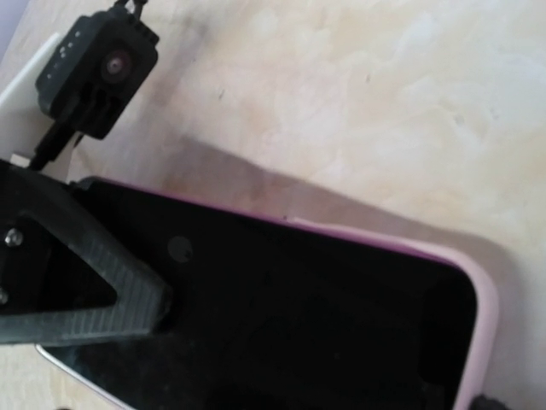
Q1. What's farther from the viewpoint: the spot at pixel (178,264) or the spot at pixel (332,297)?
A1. Looking at the spot at pixel (178,264) and the spot at pixel (332,297), the one further back is the spot at pixel (178,264).

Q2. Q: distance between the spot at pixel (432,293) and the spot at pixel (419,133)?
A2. The vector from the spot at pixel (432,293) to the spot at pixel (419,133) has a length of 2.0 in.

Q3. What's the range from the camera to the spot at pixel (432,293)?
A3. Measured from the camera, the spot at pixel (432,293) is 3.8 in away.

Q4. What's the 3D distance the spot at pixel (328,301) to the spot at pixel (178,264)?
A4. The direct distance between the spot at pixel (328,301) and the spot at pixel (178,264) works out to 1.9 in.

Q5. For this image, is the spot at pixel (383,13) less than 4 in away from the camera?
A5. No

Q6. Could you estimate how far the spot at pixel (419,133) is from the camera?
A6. The camera sees the spot at pixel (419,133) at a depth of 4.9 in.

